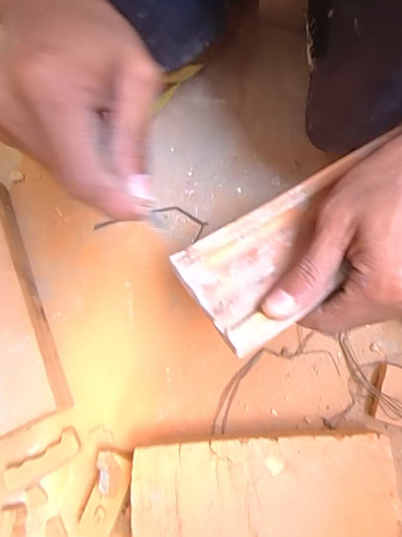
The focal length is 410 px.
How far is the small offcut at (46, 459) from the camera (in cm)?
34.3
